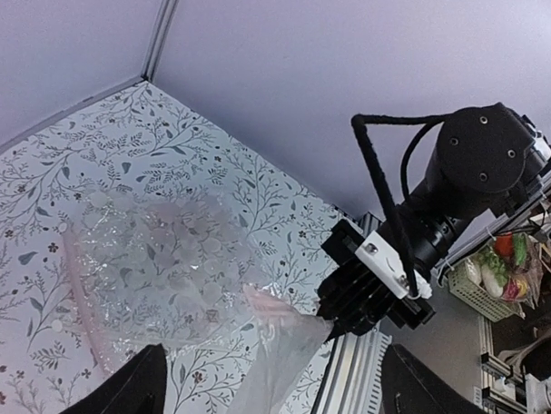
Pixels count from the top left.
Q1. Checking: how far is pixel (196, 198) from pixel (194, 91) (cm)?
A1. 37.0 cm

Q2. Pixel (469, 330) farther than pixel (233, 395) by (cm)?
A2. 34.1 cm

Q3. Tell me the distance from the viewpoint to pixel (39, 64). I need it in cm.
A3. 41.4 cm

